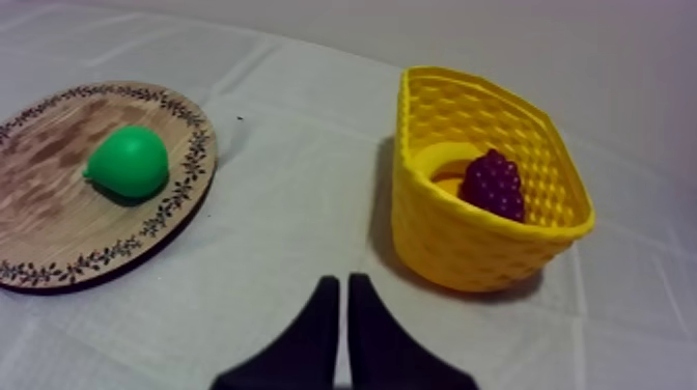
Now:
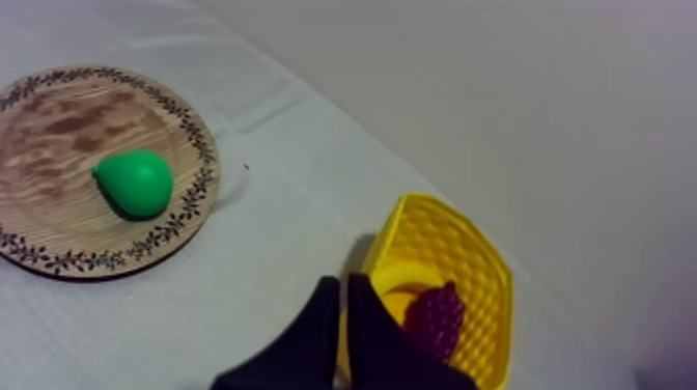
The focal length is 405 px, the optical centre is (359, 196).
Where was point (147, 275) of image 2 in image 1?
[169, 250]
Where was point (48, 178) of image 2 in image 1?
[43, 202]
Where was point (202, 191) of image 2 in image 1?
[201, 151]
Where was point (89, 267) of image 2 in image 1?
[104, 262]
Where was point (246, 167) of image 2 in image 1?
[240, 119]
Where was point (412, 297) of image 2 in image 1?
[458, 180]
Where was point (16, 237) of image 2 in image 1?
[23, 265]
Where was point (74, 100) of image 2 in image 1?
[49, 127]
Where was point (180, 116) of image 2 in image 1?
[158, 99]
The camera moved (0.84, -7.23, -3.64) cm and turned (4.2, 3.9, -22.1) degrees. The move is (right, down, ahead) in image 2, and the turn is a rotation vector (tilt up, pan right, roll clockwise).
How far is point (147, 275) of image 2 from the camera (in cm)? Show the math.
Match in image 1: (169, 250)
Lens distortion: too large to triangulate
Depth: about 32.4 cm
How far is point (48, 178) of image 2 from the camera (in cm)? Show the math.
Match in image 1: (43, 202)
Lens distortion: too large to triangulate
Depth: about 31.1 cm
